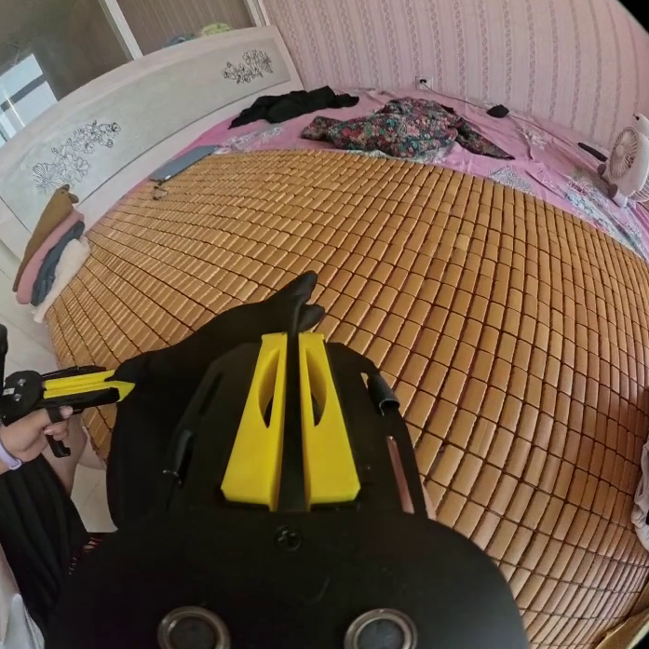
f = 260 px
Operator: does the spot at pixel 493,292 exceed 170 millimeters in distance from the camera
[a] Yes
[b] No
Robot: [a] Yes
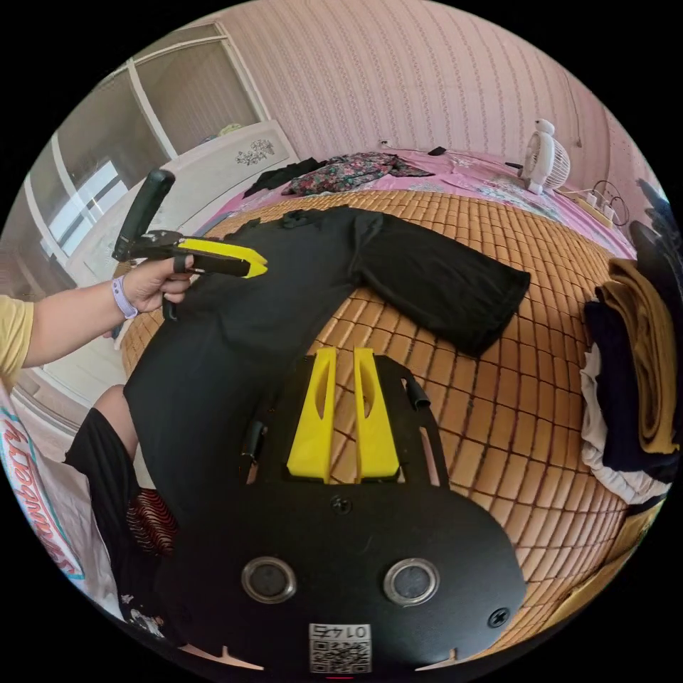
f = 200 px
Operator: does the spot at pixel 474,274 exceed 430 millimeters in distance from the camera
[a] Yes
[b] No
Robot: [b] No
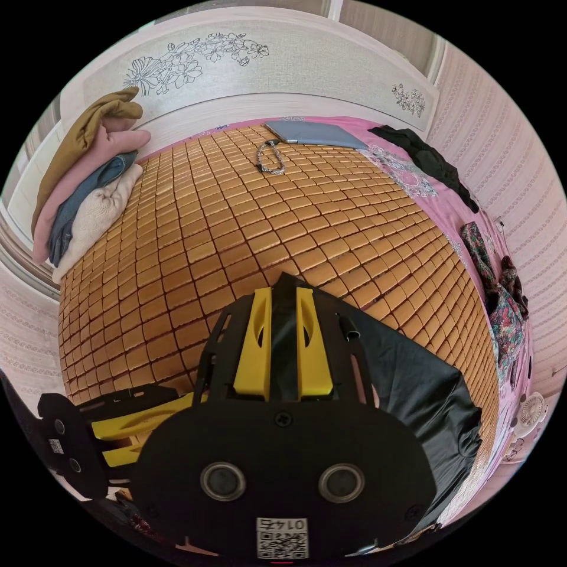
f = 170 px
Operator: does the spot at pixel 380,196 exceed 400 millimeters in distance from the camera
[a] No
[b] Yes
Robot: [a] No
